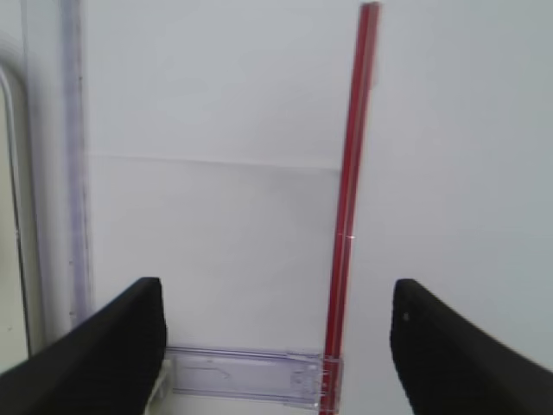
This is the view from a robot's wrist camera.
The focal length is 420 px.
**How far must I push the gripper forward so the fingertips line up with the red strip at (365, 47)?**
144 mm

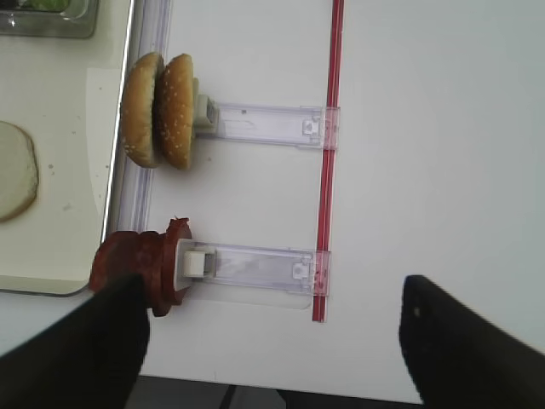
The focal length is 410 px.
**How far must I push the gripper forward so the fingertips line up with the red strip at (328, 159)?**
259 mm

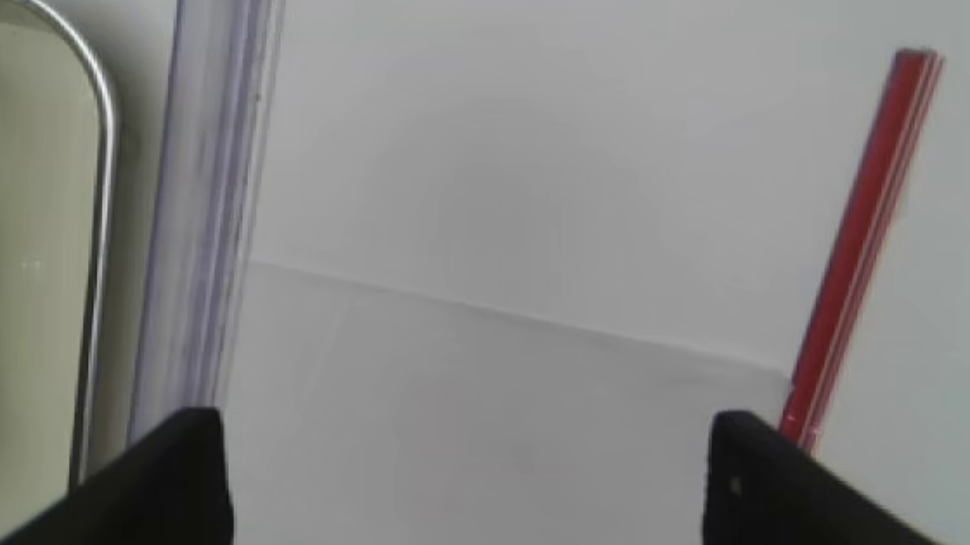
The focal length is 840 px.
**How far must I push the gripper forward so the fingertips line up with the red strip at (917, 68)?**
113 mm

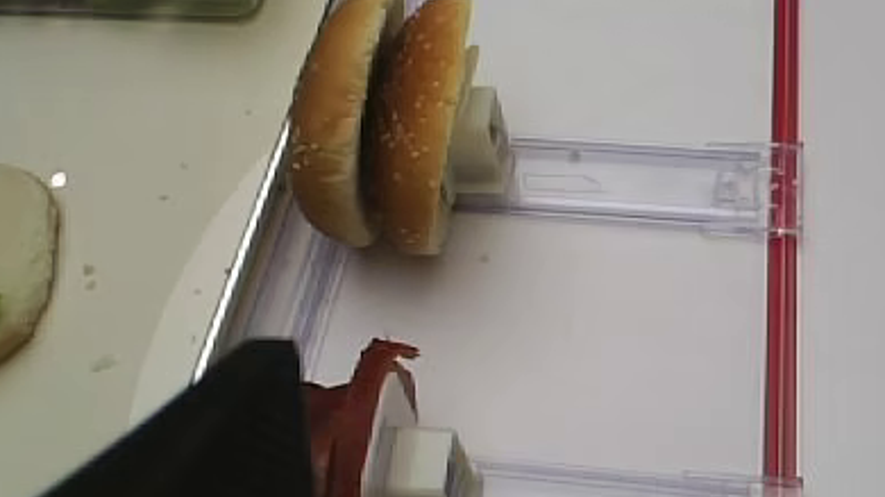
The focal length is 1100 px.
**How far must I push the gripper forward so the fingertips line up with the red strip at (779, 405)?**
202 mm

